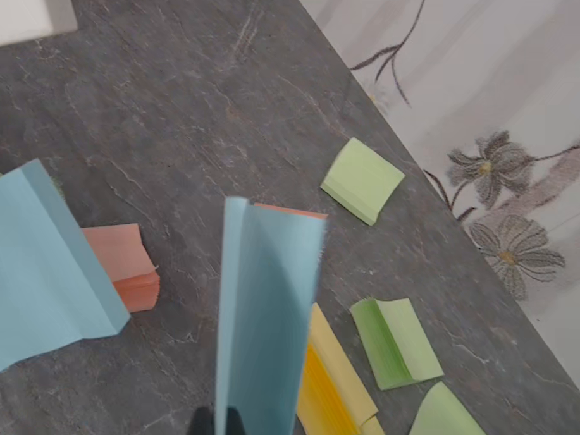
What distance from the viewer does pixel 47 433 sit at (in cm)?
28.5

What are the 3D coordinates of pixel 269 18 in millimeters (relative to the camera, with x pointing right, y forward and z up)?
(-38, 736, 325)

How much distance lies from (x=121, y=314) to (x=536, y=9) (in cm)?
58.2

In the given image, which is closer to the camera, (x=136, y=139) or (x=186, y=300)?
(x=186, y=300)

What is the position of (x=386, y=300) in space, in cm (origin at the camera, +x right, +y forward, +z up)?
(10.2, 50.9, -8.4)

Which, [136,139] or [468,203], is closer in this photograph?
[136,139]

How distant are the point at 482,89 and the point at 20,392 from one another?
616 mm

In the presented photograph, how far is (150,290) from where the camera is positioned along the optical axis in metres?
0.342

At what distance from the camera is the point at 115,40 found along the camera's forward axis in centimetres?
53.0

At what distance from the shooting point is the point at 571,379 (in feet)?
1.887

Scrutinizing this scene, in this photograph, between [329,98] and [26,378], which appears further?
[329,98]

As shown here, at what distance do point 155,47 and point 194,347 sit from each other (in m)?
0.392

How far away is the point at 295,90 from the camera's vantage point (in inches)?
25.61

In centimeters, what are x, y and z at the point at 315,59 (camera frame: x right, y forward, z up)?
(3.9, 72.2, 24.7)

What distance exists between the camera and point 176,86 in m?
0.538

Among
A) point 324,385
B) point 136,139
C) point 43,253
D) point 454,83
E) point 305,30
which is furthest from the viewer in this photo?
point 305,30

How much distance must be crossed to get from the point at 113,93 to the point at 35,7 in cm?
38.4

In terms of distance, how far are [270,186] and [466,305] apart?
10.54 inches

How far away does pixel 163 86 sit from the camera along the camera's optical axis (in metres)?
0.526

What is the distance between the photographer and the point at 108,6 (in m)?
0.562

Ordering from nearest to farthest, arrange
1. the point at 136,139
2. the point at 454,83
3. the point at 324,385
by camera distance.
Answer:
1. the point at 324,385
2. the point at 136,139
3. the point at 454,83

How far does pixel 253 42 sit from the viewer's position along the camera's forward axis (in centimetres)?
67.1

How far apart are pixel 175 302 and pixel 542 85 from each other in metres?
0.489
